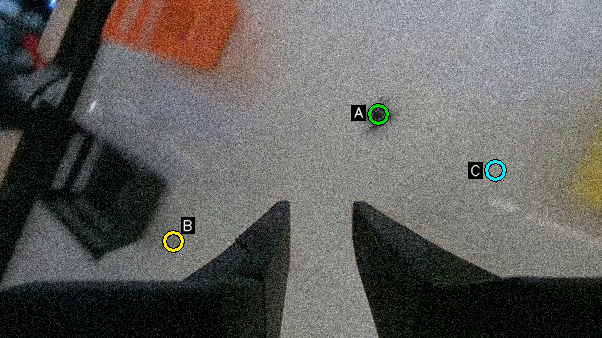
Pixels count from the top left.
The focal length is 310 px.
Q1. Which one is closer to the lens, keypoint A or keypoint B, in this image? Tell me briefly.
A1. Looks like keypoint A.

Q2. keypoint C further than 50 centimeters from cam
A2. no

